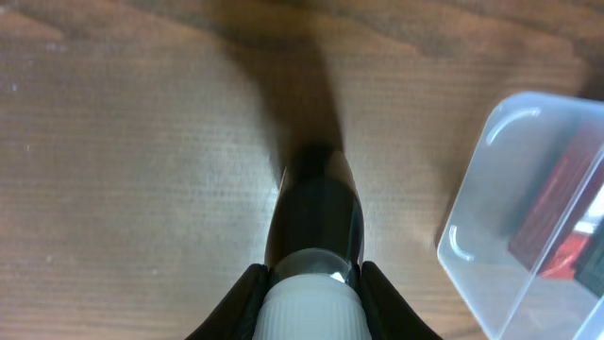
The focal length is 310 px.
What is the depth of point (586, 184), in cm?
14.9
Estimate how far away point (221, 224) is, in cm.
17.6
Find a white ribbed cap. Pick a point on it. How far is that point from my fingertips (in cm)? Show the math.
Where the fingertips would meet: pixel (301, 279), depth ≈ 9.5 cm
White ribbed cap: pixel (311, 311), depth ≈ 7.0 cm
Ahead = object depth − fingertip depth = 7.0 − 9.5 = -2.5 cm
Right of the fingertips ≈ 0.3 cm
Down from the fingertips ≈ -0.2 cm
Straight-line distance = √(ahead² + right² + down²) = √((-2.5)² + 0.3² + (-0.2)²) = 2.5 cm
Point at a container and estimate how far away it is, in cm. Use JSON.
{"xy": [521, 246], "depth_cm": 18.6}
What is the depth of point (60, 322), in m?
0.195
